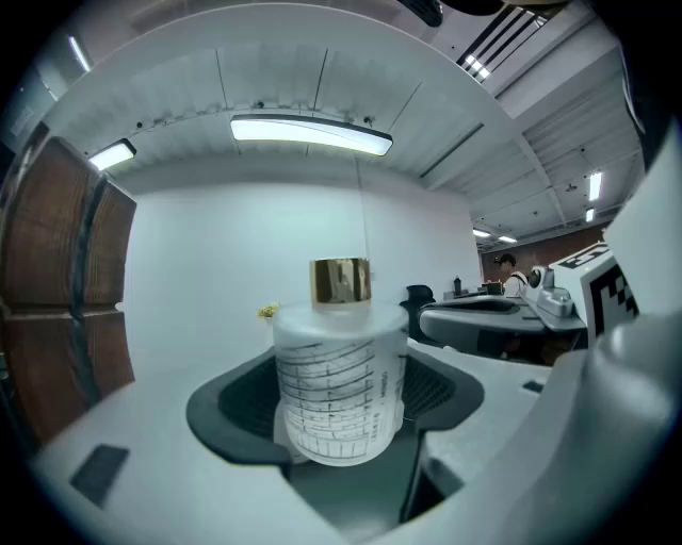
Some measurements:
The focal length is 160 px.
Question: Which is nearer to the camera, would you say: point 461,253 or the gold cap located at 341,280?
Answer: The gold cap located at 341,280 sits closer.

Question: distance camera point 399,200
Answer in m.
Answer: Depth: 1.77 meters.

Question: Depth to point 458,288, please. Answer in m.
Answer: 1.75 meters from the camera.

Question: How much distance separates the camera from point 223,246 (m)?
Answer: It's 1.18 meters away.

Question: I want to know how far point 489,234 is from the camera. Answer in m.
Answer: The camera is 3.22 meters from point 489,234.

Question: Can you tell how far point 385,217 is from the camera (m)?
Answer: It's roughly 1.67 meters from the lens.

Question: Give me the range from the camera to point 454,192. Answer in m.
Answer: Depth: 2.20 meters.

